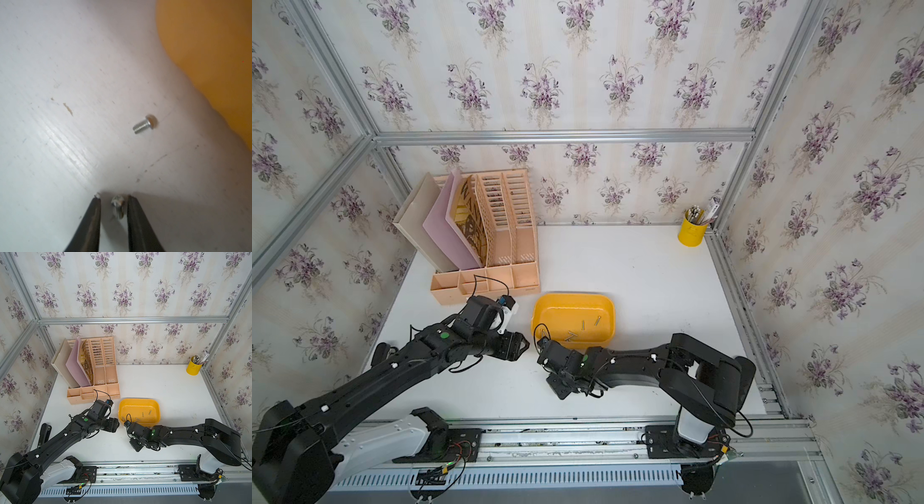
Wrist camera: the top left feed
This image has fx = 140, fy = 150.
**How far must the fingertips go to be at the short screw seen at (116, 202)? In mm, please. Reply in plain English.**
The separation between the fingertips and the short screw seen at (116, 202) measures 4 millimetres.

